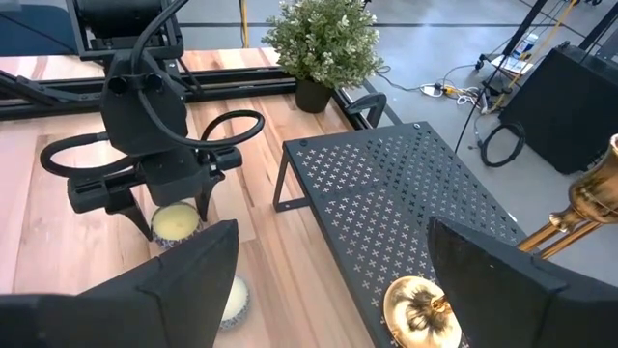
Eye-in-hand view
(1) How much extra depth does the surface at <505, 71> have over the plant at <323, 43>? Use centimeters.
Solution: 191.2 cm
(2) Work out how far the stand at <406, 209> is from the plant at <323, 43>. Use centimeters.
Solution: 30.2 cm
(3) How far into the scene is the stand at <406, 209>, counting from the camera? Use centimeters.
Solution: 33.7 cm
(4) Is the surface at <383, 164> nearer the camera than the surface at <465, 330> is? Answer yes or no.
Solution: no
(5) How far from the camera would you say the surface at <119, 84> is? Use centimeters.
Solution: 22.6 cm
(6) Need depth of the surface at <492, 166> from the camera. Use centimeters.
Solution: 191.5 cm
